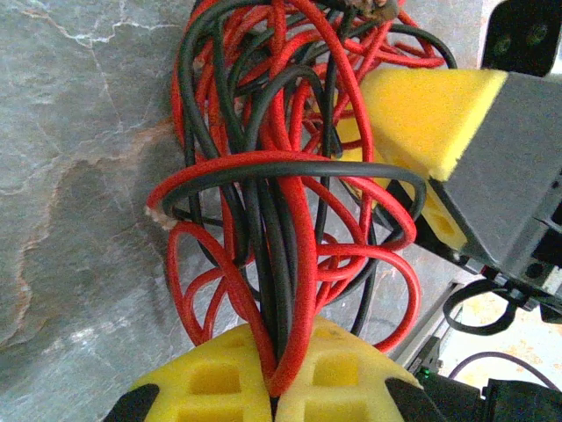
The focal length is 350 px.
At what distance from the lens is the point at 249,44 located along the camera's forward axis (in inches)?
4.26

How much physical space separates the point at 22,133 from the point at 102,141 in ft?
0.06

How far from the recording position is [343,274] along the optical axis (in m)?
0.10

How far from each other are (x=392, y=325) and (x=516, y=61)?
9.40 inches

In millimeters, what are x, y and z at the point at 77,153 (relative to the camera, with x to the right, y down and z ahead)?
(-53, -16, 92)

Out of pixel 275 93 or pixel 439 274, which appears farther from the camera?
pixel 439 274

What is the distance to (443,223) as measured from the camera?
111mm

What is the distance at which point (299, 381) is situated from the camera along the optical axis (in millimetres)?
62

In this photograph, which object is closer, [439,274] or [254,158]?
[254,158]

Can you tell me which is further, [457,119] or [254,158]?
[457,119]

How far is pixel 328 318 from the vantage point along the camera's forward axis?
0.714 feet

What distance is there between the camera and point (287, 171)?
0.07 metres

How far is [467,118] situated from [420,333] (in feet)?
1.34

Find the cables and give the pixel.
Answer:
(263,176)

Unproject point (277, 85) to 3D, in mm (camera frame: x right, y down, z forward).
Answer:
(0, -30, 81)

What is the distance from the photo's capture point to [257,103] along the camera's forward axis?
0.257 feet

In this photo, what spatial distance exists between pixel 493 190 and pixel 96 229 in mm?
115

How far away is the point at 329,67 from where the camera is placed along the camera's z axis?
10.1cm
